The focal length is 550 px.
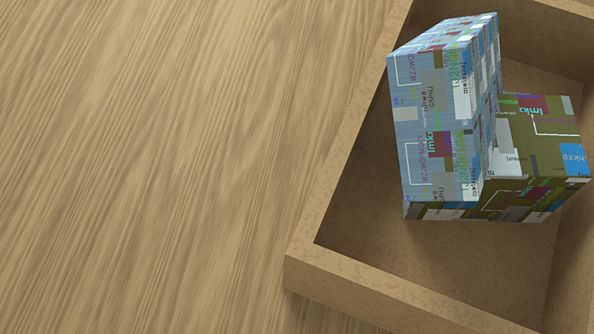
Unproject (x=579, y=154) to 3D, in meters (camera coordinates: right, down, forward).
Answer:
(0.195, -0.009, 0.378)

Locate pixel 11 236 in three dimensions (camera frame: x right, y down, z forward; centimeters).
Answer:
(-21.8, 5.3, 41.7)

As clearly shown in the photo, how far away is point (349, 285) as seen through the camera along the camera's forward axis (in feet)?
1.13

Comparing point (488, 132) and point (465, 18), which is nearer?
point (488, 132)

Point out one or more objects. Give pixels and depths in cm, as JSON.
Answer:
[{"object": "box", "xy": [446, 108], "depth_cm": 28.4}]

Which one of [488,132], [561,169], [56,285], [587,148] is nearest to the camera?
[488,132]

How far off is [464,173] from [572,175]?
0.407 ft

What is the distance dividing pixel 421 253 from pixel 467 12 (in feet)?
0.74

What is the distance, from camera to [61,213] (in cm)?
42.7

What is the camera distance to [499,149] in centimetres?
37.6

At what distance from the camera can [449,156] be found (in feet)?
0.96

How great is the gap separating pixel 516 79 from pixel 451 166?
26.1 centimetres

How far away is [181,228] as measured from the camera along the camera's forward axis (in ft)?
1.40

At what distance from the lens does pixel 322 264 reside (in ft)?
1.12

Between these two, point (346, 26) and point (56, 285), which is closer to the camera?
point (56, 285)

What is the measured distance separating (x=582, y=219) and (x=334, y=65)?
9.64 inches

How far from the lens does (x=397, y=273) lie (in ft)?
1.36

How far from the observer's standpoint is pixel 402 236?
1.408 feet
